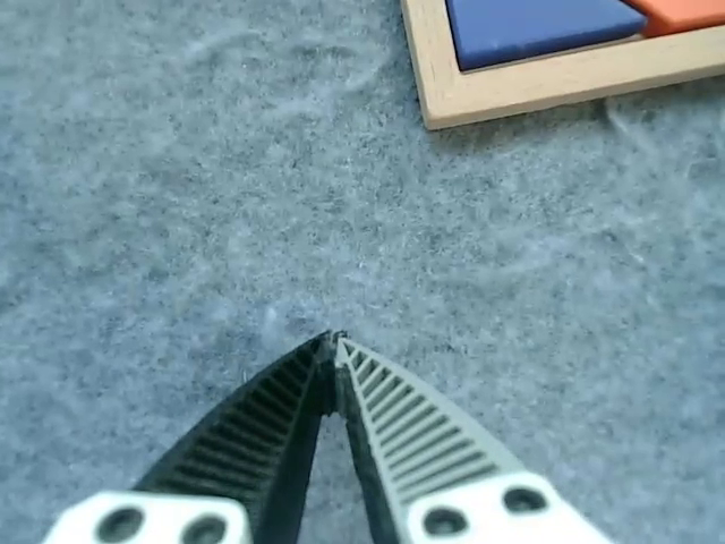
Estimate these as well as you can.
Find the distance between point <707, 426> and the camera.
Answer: about 0.127 m
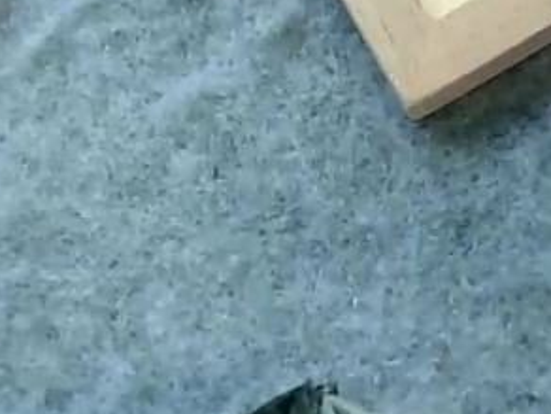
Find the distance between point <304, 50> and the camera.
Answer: about 0.141 m
